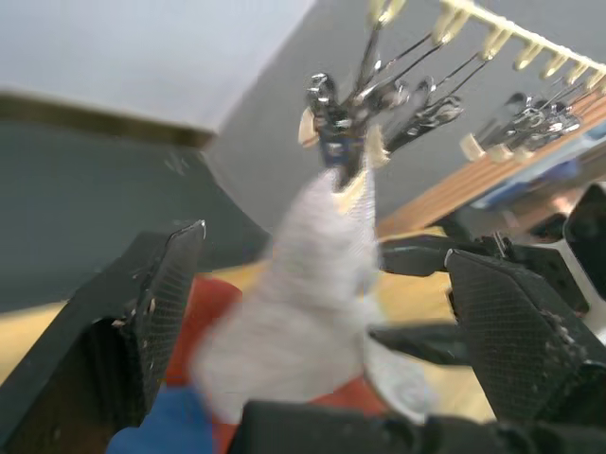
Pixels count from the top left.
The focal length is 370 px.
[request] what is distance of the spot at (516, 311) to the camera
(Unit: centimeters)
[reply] About 7.6 centimetres.
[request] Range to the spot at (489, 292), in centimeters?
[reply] About 8.7 centimetres.
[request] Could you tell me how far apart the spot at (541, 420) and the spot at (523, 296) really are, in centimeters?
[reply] About 2.2 centimetres.
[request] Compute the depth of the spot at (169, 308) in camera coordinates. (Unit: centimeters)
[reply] About 7.6 centimetres.
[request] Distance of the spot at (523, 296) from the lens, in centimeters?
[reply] About 7.5 centimetres.
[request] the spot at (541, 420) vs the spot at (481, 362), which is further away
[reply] The spot at (481, 362).
